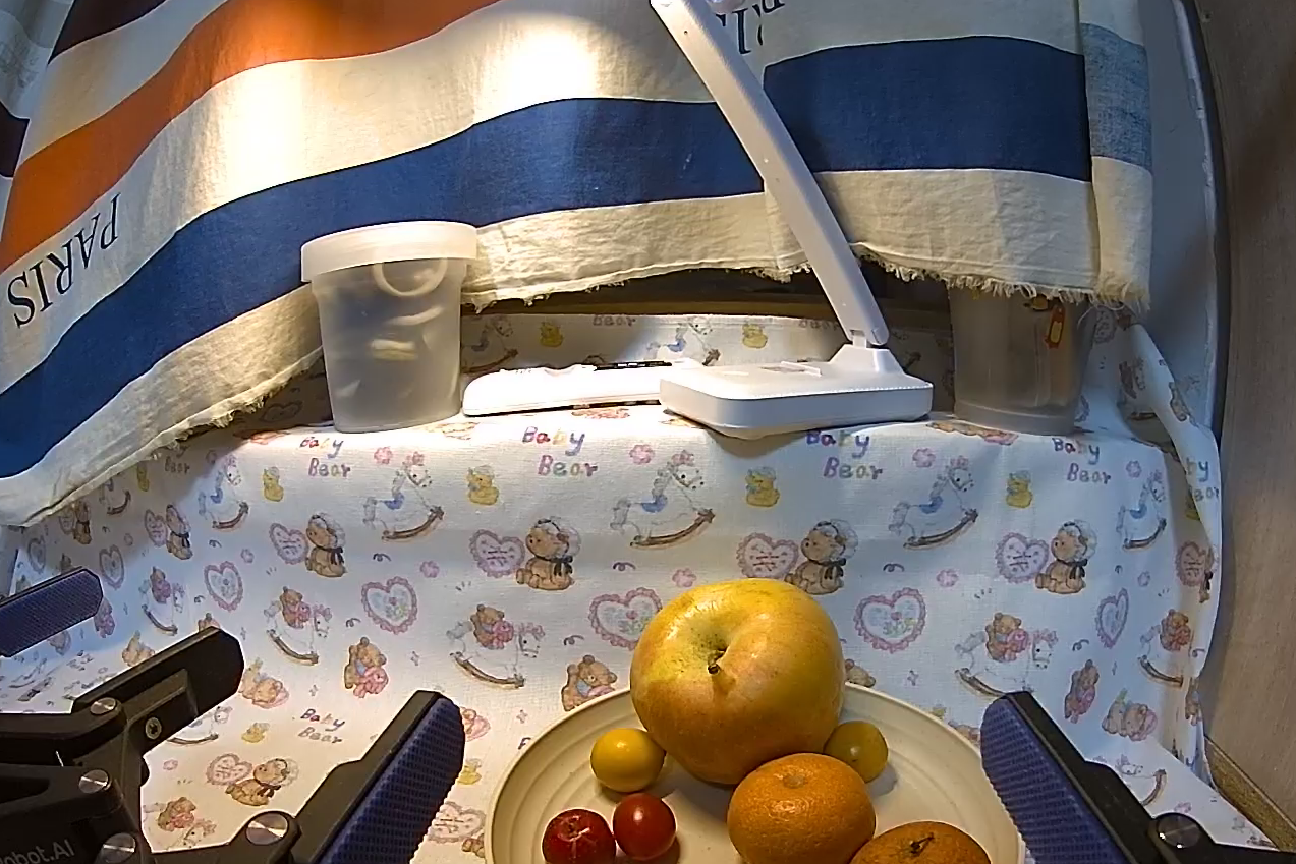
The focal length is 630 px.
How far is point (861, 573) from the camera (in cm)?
30.0
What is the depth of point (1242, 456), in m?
0.254
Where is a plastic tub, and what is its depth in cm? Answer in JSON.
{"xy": [1020, 349], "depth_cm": 29.2}
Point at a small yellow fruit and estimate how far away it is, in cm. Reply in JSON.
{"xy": [624, 758], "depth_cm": 23.9}
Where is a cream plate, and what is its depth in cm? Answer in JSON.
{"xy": [936, 776], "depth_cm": 23.9}
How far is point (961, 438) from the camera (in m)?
0.288
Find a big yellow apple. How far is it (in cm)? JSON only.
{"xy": [737, 666], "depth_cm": 22.0}
